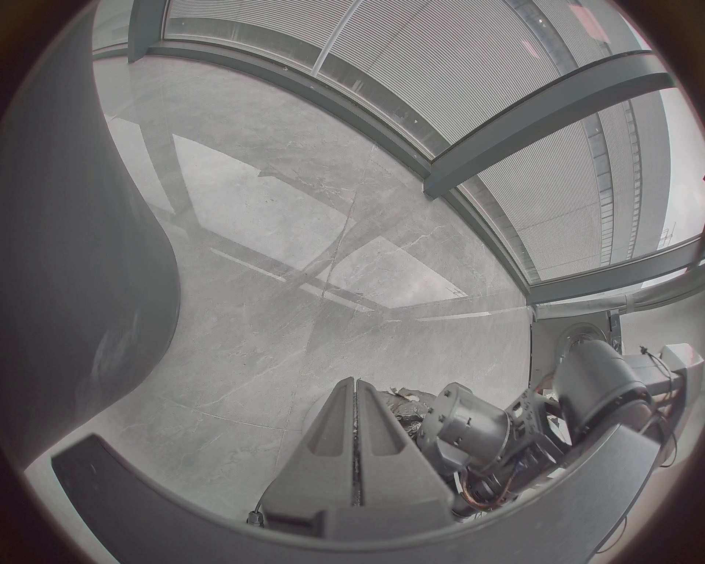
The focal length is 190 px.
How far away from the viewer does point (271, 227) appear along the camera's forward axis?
37.7 cm

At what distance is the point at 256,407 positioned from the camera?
29.2cm

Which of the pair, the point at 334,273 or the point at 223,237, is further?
the point at 334,273

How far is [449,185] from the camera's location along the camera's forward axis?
25.37 inches

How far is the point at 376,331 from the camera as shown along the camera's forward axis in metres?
0.46

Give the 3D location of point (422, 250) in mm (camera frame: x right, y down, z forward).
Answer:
(235, -113, 618)

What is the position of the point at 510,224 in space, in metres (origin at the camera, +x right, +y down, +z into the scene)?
(0.883, -0.335, 0.854)

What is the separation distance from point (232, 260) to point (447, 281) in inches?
26.39

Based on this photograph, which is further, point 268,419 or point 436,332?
point 436,332

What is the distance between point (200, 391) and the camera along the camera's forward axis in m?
0.25

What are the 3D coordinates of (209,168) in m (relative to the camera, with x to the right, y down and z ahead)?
(-0.322, -0.257, 0.319)

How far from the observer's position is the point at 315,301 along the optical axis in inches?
15.66

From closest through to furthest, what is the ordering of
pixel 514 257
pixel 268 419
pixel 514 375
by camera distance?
pixel 268 419, pixel 514 375, pixel 514 257

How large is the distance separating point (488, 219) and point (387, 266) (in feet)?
2.67

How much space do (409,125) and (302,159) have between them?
485 mm

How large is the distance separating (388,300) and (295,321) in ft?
0.82

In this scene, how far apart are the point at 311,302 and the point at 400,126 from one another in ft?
2.48

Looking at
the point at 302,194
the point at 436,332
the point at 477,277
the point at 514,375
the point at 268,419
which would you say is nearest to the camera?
the point at 268,419

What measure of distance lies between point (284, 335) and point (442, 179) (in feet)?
2.45

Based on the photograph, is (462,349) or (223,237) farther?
(462,349)

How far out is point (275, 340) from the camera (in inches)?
13.43

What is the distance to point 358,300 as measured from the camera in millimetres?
453

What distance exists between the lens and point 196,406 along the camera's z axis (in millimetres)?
237
